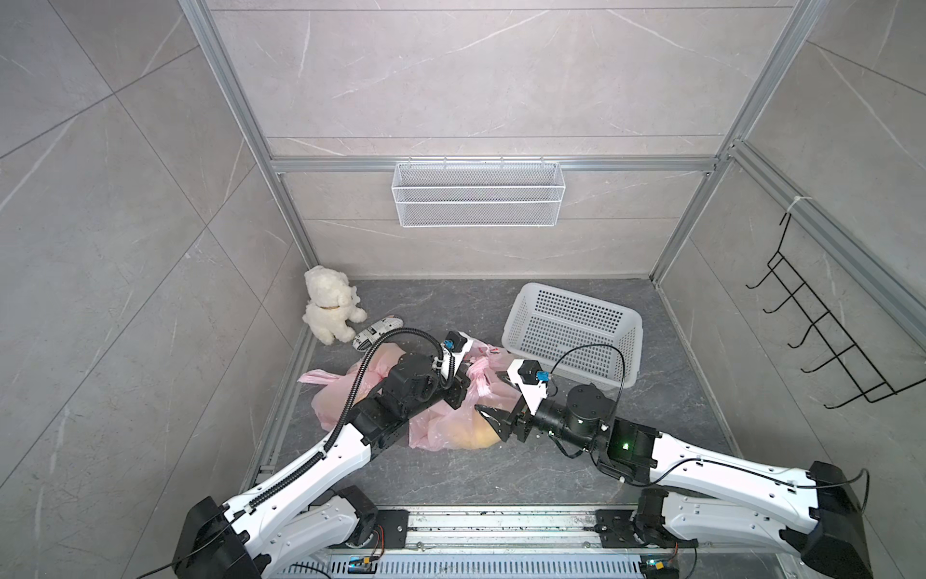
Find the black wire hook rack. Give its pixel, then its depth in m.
(873, 386), 0.590 m
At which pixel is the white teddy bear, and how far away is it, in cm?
(331, 311), 99.7 cm
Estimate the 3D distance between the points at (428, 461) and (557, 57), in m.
0.96
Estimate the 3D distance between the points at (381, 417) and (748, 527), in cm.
56.9
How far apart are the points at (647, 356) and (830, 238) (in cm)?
49.7
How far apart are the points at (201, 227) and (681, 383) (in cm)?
123.5
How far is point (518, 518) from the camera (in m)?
0.77
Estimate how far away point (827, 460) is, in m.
0.68
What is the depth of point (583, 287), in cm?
120.8
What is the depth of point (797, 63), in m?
0.74
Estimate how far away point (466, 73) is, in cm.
78.5
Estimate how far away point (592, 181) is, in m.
1.00
